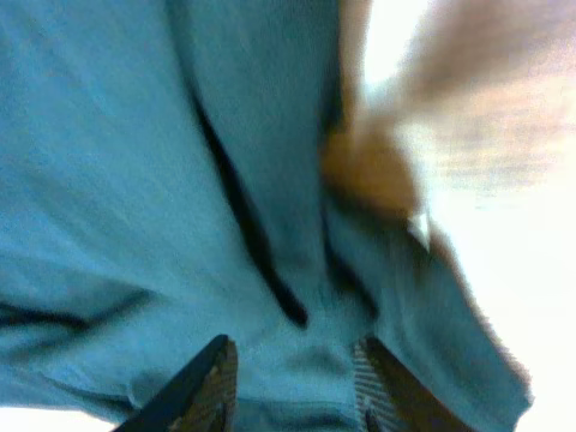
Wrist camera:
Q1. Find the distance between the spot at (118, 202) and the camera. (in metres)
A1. 0.163

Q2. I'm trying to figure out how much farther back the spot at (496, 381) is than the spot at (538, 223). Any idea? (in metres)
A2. 0.040

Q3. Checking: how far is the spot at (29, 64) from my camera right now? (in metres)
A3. 0.141

